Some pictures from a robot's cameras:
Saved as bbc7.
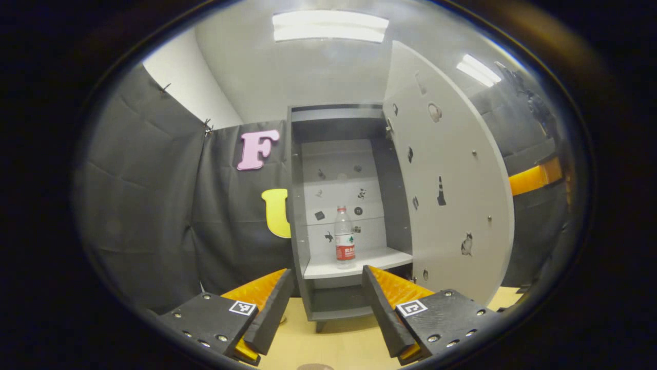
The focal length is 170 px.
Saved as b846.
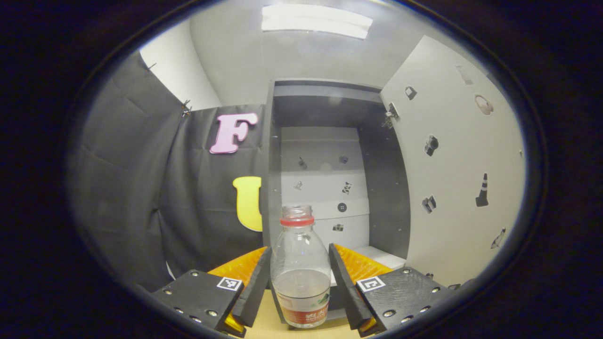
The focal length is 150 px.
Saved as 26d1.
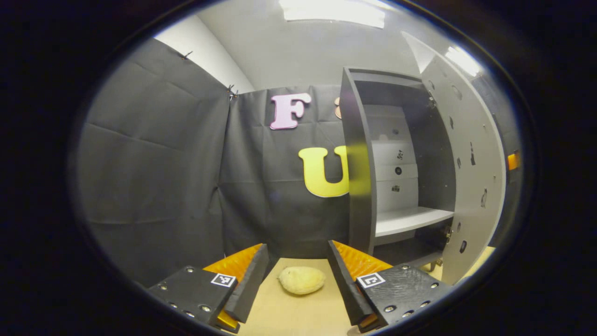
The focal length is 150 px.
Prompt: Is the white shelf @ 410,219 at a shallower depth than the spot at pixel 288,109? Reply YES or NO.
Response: YES

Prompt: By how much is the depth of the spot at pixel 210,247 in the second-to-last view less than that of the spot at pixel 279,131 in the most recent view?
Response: 0.314 metres

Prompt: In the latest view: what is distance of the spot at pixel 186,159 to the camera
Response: 0.594 metres

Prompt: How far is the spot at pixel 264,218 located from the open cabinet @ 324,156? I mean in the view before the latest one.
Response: 0.440 metres

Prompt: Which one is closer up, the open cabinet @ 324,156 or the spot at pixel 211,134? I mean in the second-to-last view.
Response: The open cabinet @ 324,156

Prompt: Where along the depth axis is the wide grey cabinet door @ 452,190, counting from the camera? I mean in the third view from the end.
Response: 0.275 metres

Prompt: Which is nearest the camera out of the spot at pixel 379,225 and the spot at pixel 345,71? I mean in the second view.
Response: The spot at pixel 379,225

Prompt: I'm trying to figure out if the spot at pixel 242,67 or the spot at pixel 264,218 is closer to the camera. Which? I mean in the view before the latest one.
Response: The spot at pixel 264,218

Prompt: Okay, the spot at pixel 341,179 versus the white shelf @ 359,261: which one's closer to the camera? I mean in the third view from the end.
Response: The white shelf @ 359,261

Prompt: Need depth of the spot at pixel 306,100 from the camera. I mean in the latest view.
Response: 0.959 metres

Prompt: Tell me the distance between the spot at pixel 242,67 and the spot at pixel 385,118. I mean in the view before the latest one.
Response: 2.126 metres

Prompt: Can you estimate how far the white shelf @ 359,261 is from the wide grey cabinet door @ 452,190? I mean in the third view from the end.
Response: 0.434 metres

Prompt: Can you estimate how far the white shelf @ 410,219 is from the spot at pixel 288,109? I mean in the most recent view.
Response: 0.989 metres

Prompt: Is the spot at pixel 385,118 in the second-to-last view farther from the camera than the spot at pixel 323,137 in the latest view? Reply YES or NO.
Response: NO

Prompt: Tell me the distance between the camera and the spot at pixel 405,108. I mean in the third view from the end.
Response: 0.411 metres

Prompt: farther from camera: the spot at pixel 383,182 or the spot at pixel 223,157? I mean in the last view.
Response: The spot at pixel 223,157

